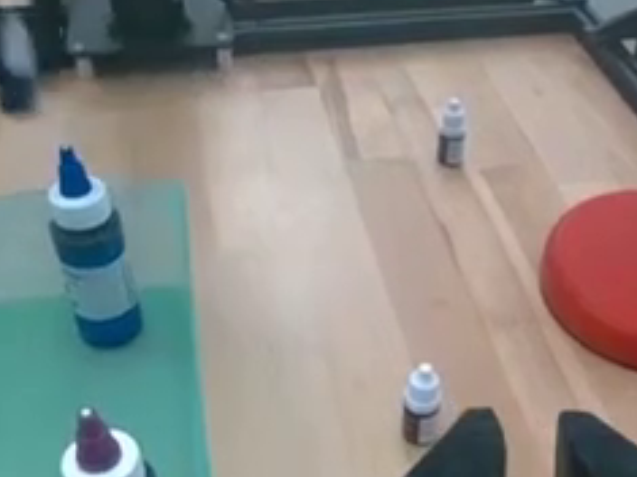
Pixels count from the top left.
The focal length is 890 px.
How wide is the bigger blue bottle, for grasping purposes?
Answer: 1.3 inches
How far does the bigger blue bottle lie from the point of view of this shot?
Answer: 16.7 inches
